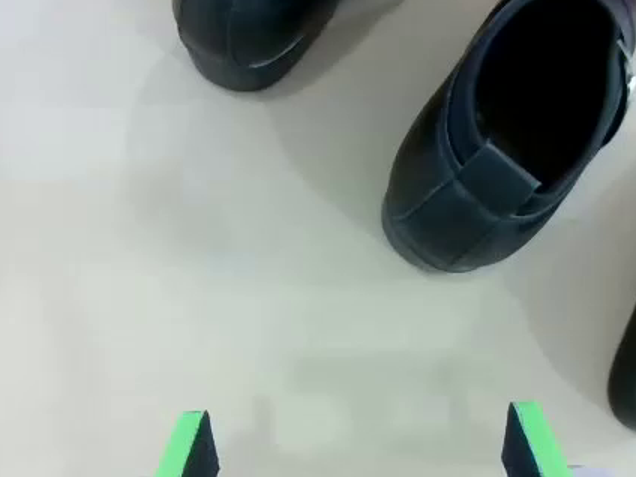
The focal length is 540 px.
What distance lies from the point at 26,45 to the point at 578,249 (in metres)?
0.341

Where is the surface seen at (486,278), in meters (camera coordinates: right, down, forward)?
(0.088, 0.020, 0.275)

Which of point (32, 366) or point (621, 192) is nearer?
point (32, 366)

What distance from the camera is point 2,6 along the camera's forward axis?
0.281m

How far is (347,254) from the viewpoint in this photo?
0.890ft

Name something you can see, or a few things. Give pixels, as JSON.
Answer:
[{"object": "loafers", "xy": [516, 119]}]

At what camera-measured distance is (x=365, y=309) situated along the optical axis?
267mm

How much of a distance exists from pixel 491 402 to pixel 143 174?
0.214m

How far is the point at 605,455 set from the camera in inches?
10.31

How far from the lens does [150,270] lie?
0.261 metres

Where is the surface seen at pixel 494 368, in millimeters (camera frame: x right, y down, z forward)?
(91, 67, 266)

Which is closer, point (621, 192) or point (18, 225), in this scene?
point (18, 225)

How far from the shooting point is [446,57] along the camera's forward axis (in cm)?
29.8

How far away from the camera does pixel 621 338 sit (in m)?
0.276

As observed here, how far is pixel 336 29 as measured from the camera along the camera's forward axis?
0.295 metres

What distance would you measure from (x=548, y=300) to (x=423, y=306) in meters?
0.072

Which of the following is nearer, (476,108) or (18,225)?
(476,108)

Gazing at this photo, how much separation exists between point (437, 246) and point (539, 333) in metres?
0.092
